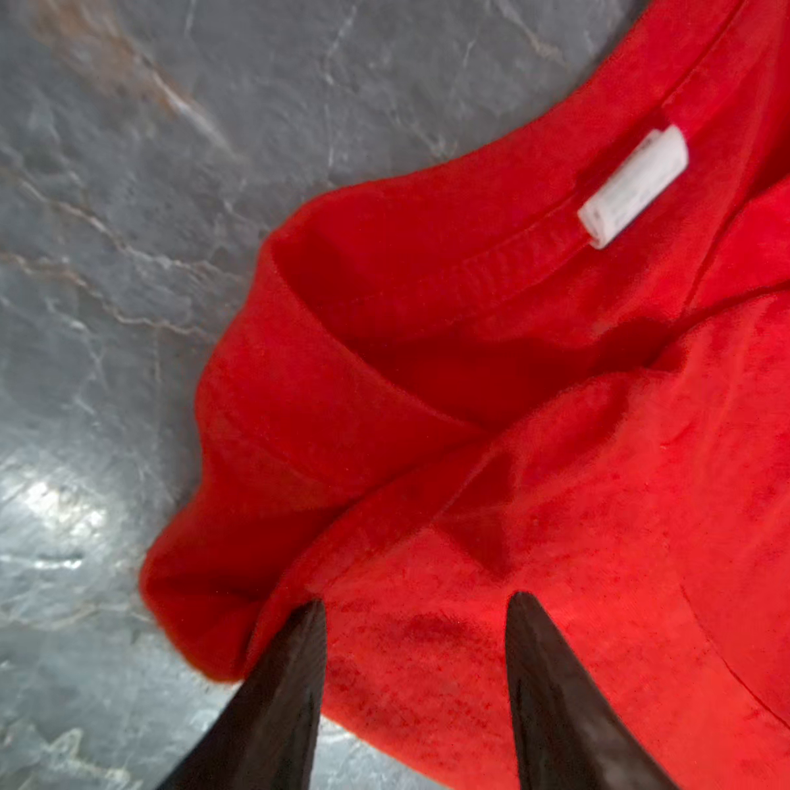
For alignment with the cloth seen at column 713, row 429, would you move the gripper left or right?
Right
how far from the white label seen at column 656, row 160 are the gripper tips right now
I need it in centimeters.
10.7 centimetres
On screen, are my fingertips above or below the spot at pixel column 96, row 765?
Above
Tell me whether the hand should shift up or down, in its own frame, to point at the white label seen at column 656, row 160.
Up
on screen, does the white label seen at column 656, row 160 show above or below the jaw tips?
Above
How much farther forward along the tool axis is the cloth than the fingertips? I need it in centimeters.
3.9 centimetres
